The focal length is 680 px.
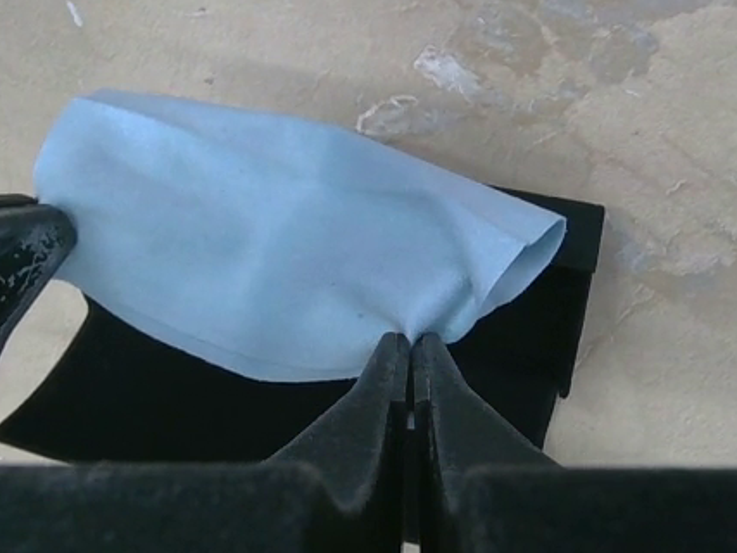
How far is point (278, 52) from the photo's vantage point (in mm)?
218

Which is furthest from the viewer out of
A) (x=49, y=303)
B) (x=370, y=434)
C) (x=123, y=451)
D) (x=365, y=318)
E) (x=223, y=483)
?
(x=49, y=303)

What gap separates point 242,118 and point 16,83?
0.368 ft

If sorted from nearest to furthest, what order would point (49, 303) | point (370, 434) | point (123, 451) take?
1. point (370, 434)
2. point (123, 451)
3. point (49, 303)

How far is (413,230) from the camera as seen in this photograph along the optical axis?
0.502 feet

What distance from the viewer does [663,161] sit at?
0.634 ft

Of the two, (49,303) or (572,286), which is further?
(49,303)

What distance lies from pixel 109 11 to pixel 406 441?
0.658 ft

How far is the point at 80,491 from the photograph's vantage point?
3.5cm

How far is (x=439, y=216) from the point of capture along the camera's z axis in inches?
5.92

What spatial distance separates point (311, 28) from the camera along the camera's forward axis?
214 millimetres

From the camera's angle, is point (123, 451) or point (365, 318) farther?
point (123, 451)

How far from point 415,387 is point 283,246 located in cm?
6.8

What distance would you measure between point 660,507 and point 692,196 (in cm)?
18.3

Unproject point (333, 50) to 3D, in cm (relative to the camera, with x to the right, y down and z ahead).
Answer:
(-1.1, -7.1, 21.3)

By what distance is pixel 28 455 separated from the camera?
0.255 m

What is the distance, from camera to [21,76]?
9.45 inches

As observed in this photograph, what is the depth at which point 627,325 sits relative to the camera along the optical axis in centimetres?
20.0

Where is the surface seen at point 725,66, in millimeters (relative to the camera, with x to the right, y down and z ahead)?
(103, -60, 187)

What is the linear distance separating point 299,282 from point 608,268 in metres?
0.095

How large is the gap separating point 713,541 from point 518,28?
0.628 ft

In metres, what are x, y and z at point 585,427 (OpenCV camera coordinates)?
(0.068, 0.047, 0.206)

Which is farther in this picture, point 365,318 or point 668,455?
point 668,455
